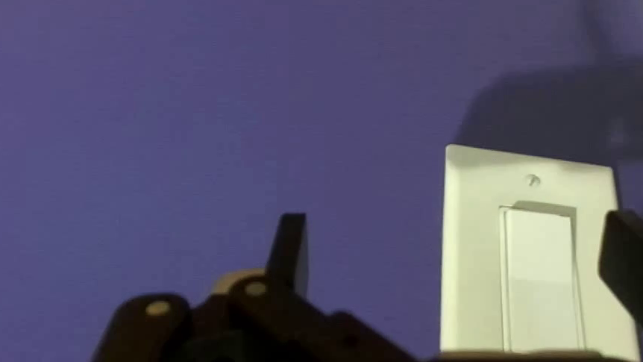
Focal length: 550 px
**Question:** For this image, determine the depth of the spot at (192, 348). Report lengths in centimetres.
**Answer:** About 10.9cm

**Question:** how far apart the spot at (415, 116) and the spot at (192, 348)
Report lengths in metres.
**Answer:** About 0.182m

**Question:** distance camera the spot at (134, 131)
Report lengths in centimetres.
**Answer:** About 25.2cm

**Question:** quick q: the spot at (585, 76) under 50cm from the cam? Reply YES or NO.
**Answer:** YES

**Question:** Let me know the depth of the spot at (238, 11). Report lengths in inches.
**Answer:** About 11.2in

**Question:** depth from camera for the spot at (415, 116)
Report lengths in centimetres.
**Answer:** About 26.4cm

